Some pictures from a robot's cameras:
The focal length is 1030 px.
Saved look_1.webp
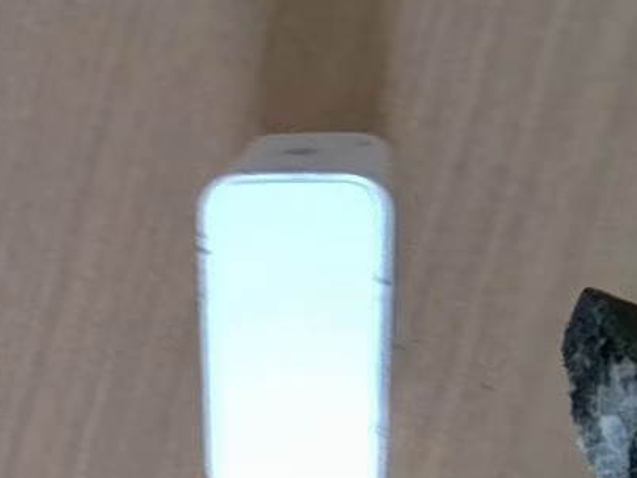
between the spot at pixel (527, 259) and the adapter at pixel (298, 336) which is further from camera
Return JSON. {"value": "spot at pixel (527, 259)"}
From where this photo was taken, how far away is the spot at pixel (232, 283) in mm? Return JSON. {"value_mm": 177}
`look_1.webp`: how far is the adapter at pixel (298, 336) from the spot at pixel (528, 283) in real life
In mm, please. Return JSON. {"value_mm": 85}
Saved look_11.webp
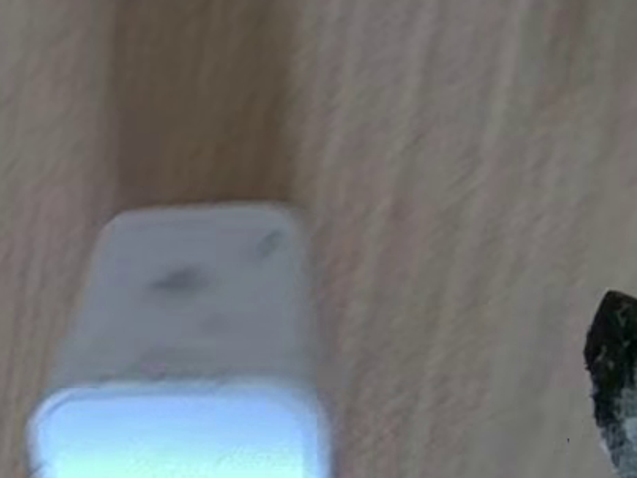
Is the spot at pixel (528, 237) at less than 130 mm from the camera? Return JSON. {"value": false}
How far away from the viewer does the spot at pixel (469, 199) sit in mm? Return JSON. {"value_mm": 188}
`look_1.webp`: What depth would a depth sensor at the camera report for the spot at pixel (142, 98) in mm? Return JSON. {"value_mm": 260}
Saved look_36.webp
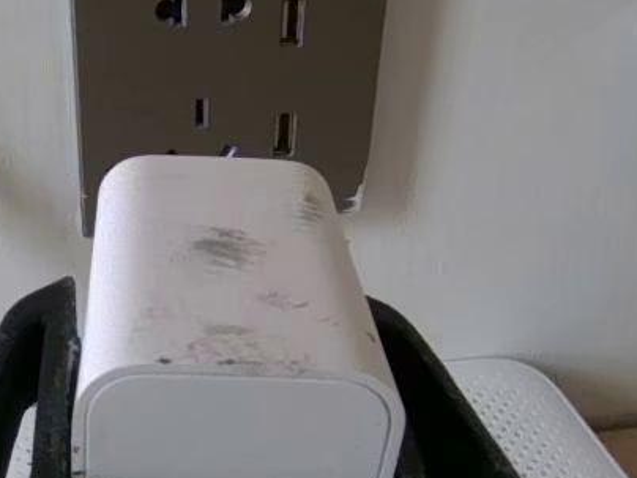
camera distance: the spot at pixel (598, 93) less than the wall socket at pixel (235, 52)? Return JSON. {"value": false}
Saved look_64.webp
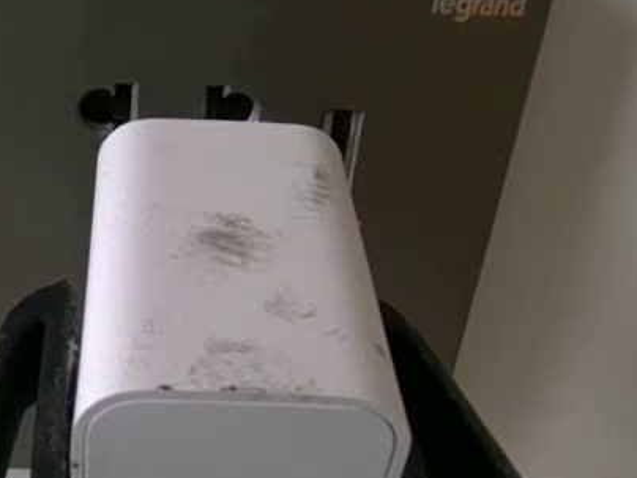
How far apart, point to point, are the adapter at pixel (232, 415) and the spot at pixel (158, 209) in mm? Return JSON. {"value_mm": 30}
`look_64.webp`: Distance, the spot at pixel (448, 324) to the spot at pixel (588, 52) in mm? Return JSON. {"value_mm": 46}
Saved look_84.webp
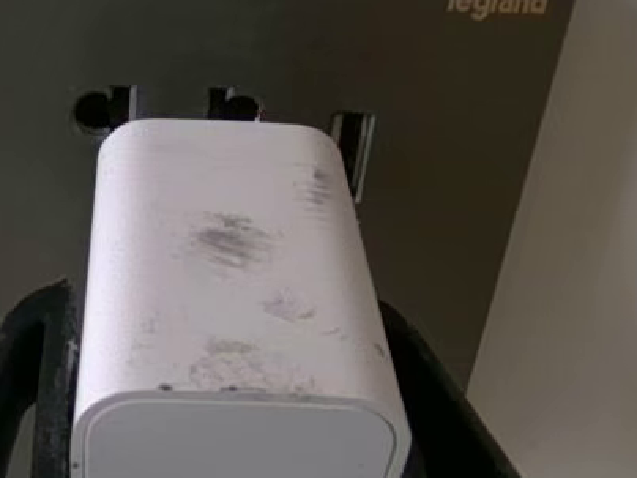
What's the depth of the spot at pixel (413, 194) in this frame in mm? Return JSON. {"value_mm": 155}
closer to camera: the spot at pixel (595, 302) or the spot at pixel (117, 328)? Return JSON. {"value": "spot at pixel (117, 328)"}
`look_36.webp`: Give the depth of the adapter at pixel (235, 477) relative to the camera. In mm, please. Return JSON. {"value_mm": 93}
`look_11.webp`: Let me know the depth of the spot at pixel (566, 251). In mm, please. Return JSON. {"value_mm": 188}
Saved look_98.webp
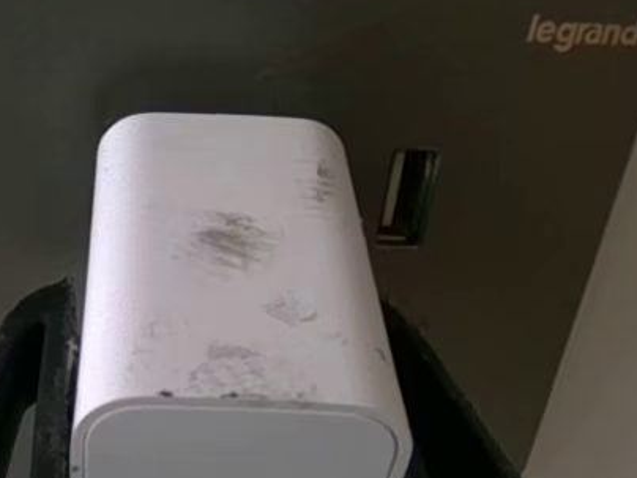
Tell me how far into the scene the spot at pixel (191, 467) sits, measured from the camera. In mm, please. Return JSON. {"value_mm": 92}
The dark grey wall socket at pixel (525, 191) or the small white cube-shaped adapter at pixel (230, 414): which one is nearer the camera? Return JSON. {"value": "small white cube-shaped adapter"}
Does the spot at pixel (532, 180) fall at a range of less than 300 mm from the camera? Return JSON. {"value": true}
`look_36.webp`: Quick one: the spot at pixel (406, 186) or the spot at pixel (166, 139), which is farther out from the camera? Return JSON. {"value": "spot at pixel (406, 186)"}
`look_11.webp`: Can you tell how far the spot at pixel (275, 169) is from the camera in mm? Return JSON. {"value_mm": 187}
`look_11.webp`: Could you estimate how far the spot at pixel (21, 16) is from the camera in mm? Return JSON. {"value_mm": 185}
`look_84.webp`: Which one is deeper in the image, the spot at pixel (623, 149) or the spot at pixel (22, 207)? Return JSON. {"value": "spot at pixel (623, 149)"}
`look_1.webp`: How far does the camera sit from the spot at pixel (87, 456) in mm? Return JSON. {"value_mm": 248}
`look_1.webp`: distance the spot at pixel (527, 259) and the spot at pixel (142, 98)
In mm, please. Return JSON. {"value_mm": 100}
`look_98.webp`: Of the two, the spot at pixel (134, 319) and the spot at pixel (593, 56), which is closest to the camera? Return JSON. {"value": "spot at pixel (134, 319)"}
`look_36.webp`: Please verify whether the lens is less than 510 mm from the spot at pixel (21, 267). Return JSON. {"value": true}
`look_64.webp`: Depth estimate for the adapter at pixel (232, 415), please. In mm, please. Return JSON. {"value_mm": 92}
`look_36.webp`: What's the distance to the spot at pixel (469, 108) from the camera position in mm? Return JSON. {"value_mm": 343}
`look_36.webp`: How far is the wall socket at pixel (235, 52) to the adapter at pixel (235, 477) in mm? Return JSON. {"value_mm": 214}
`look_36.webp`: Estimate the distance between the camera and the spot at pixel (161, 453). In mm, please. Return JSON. {"value_mm": 91}
